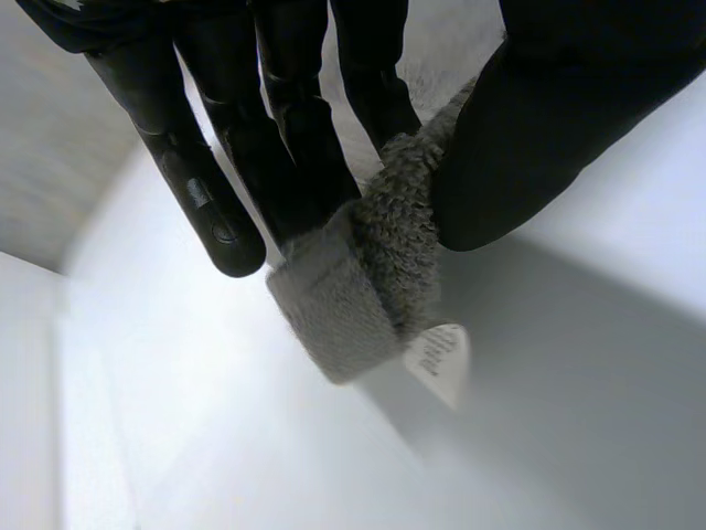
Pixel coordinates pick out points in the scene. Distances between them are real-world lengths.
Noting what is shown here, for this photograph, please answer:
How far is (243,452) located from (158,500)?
0.241ft

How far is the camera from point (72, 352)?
0.44 meters

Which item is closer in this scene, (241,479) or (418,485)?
(418,485)

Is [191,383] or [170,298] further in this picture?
[170,298]

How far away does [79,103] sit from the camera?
591 mm

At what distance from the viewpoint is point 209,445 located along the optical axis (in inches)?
10.00

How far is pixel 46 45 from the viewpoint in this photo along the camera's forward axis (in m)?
0.55

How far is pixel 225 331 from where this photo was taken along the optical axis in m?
0.29

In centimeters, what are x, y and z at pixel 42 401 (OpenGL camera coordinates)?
(-29.3, -12.5, -40.3)

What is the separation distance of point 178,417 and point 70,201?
1.655ft

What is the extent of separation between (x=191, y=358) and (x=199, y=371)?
0.02 m

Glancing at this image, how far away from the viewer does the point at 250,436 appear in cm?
23.9

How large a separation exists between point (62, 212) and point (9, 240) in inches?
3.05

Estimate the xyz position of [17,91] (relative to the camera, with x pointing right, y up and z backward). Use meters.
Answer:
(-0.433, 0.228, -0.552)

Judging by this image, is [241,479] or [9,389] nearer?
[241,479]

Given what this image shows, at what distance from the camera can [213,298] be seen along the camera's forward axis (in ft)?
1.03

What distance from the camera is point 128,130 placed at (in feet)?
2.08
